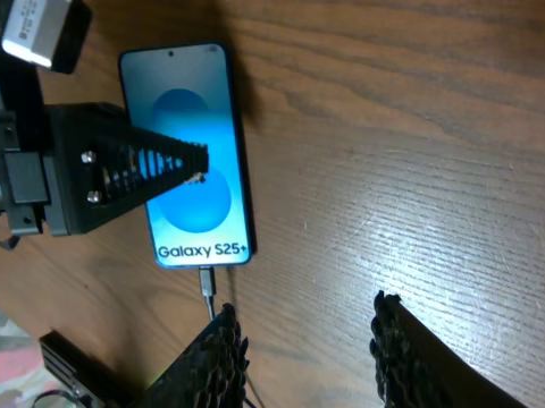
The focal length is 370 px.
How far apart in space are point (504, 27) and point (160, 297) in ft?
1.160

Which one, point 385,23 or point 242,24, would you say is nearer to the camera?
point 385,23

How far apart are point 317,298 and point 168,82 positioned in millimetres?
179

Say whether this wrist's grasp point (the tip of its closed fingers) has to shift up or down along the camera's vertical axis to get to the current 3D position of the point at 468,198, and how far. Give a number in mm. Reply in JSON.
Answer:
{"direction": "up", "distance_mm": 37}

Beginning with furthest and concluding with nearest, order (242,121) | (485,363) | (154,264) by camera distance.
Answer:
1. (154,264)
2. (242,121)
3. (485,363)

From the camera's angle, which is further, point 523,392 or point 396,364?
point 523,392

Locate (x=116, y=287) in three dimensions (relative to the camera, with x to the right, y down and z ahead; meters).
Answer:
(-0.175, 0.094, 0.424)

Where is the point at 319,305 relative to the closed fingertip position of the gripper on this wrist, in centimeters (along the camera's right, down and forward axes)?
(2.8, 3.8, 16.5)

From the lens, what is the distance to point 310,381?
287 millimetres

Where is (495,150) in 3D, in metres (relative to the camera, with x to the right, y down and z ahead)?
(0.107, -0.026, 0.169)

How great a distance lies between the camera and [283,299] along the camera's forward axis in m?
0.278

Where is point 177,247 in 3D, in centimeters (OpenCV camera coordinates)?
(-7.1, 3.3, 28.3)

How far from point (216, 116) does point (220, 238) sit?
88mm

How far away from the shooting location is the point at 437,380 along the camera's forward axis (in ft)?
0.193

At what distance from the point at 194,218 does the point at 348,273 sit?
0.117 meters

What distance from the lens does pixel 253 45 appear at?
0.762ft

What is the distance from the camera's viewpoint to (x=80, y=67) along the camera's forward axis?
34.7 cm

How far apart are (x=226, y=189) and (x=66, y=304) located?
1.273 ft

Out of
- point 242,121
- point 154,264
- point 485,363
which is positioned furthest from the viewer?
point 154,264

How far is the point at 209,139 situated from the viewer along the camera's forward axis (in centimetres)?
25.3

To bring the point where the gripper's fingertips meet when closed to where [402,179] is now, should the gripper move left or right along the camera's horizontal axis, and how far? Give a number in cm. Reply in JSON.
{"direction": "right", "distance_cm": 6.6}

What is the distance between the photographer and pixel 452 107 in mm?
175

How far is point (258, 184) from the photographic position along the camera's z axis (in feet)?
0.856

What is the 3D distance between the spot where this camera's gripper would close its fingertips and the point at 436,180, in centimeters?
13.3

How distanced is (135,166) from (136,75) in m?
0.071

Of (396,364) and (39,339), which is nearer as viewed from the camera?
(396,364)

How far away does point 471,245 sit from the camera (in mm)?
188
